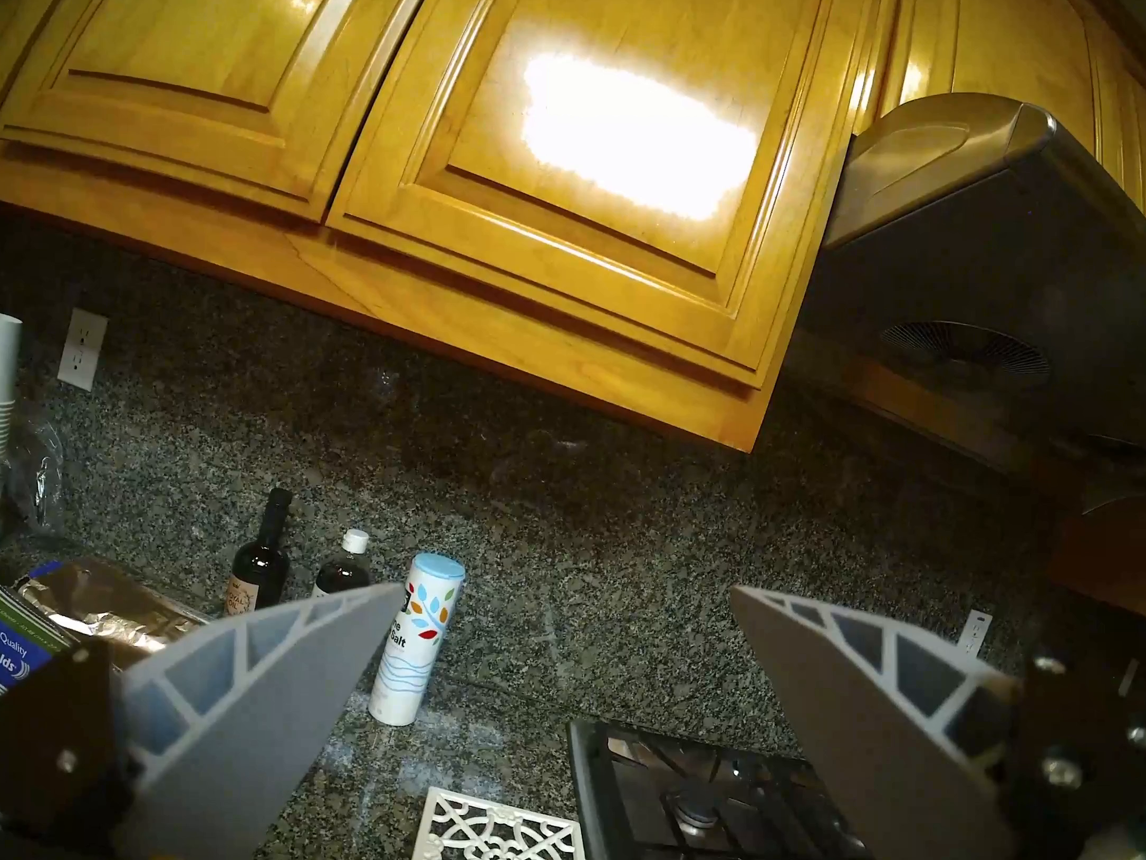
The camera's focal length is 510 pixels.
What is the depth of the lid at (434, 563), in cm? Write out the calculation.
Physical size ≈ 6.5 cm
Edge pixels: (415, 556), (464, 576)
Apparent size = √((464 − 415)² + (576 − 556)²) = 53 px
Distance from the camera = focal length × physical size ÷ apparent size = 510 × 6.5 ÷ 53 = 62.5 cm
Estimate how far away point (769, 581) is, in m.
0.82
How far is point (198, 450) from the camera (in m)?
0.68
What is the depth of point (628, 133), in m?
0.42
